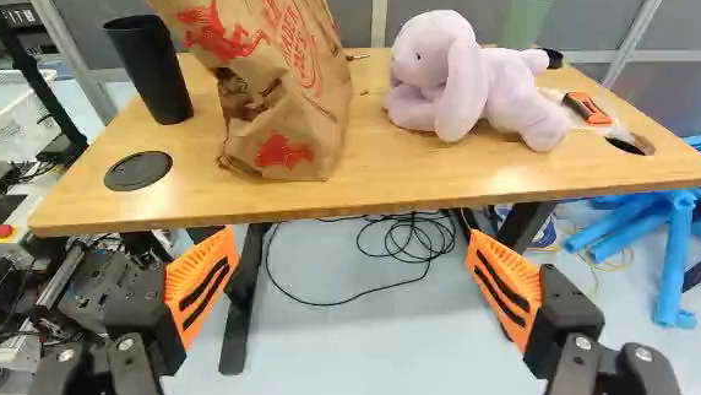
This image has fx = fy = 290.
(1) If an editor dragged the two together until they overlapped, respecting occlusion by depth, which of the black cylinder seen at (140, 37) or the green cup would stay fully visible?
Solution: the black cylinder
(2) Is the sign of range_to(the black cylinder seen at (140, 37)) minus range_to(the green cup) negative or positive?
Solution: negative
(3) With the camera looking straight north, which compass direction, east or west, leads from the pink plush toy toward the black cylinder seen at (140, 37)?
Solution: west
(4) To correct an aim that landed on the pink plush toy when the black cylinder seen at (140, 37) was the target, which way in the image should it move, left or right?
Solution: left
(5) Scanning sideways across the image, starting from which edge, right or left, would the green cup turn up later?
Solution: left
